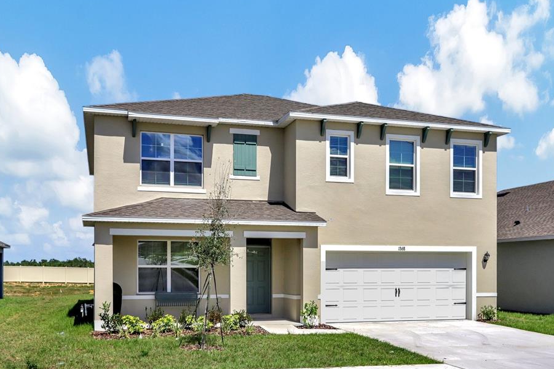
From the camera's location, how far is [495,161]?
18877mm

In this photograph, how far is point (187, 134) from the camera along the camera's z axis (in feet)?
57.6

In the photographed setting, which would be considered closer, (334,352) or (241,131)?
(334,352)

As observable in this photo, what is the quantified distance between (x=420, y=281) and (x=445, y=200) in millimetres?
2849

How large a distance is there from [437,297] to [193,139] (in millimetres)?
9632

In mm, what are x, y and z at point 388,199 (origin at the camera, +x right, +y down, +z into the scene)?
(3656, 492, 17847)

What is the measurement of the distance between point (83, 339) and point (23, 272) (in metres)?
33.3

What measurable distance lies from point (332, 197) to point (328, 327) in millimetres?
4079

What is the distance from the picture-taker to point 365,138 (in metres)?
17.8

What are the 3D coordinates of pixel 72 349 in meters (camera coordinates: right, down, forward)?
(-4.46, 3.60, 11.89)

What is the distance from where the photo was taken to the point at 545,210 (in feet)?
76.1

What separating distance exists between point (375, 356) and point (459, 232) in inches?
329

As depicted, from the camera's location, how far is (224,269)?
669 inches

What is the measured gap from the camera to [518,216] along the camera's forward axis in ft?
79.2

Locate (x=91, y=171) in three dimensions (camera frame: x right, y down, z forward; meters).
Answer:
(-7.58, -0.54, 22.40)

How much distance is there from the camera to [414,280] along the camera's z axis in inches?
707

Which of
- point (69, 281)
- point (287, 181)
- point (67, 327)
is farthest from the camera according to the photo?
point (69, 281)

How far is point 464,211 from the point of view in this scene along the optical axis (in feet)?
60.9

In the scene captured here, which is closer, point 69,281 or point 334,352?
point 334,352

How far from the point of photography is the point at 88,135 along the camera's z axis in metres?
18.4

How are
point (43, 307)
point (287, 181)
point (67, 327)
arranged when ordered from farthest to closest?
point (43, 307), point (287, 181), point (67, 327)

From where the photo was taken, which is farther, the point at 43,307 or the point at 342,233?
the point at 43,307

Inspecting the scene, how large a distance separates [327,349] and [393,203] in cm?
710
